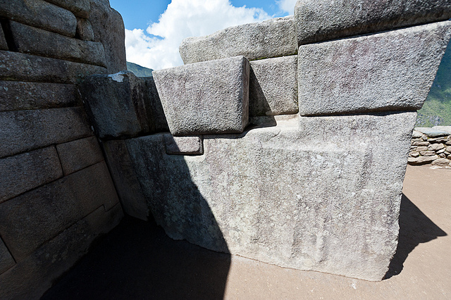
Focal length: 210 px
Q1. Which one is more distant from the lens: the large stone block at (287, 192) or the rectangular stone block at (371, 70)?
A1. the large stone block

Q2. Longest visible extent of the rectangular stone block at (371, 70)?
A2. approx. 0.89 meters

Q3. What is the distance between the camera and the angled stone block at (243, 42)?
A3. approx. 1.63 meters

